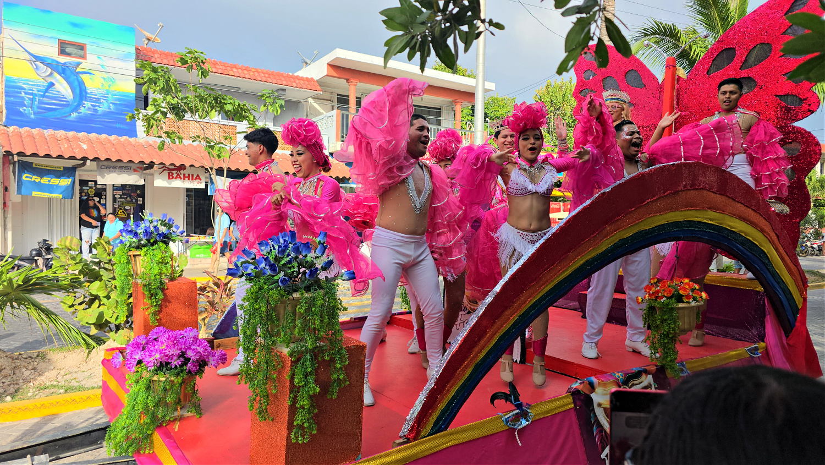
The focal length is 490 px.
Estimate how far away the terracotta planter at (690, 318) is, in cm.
355.7
